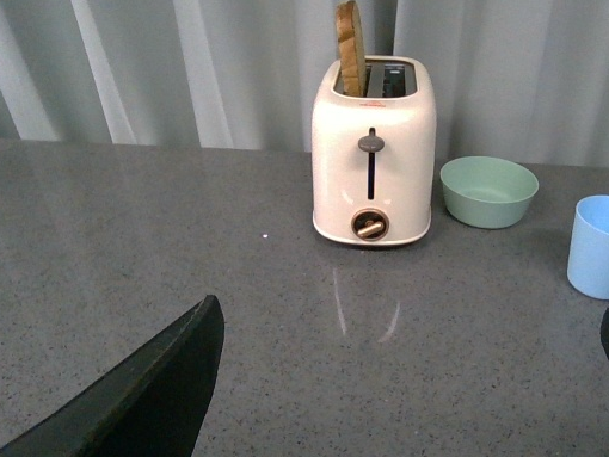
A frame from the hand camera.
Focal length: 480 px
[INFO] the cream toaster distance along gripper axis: 34.7 cm
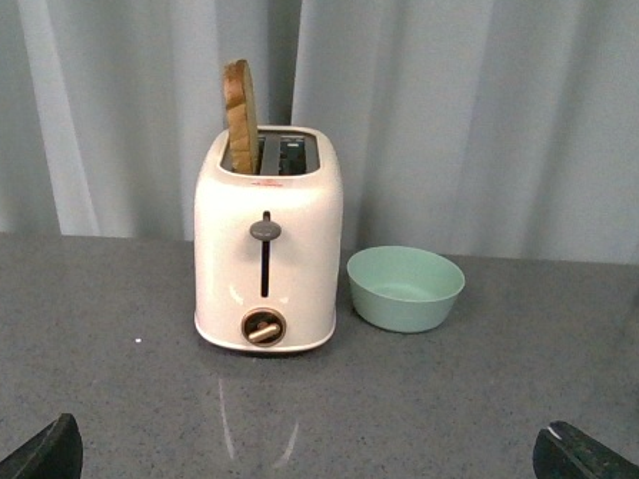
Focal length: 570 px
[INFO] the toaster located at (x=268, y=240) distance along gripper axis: 34.8 cm
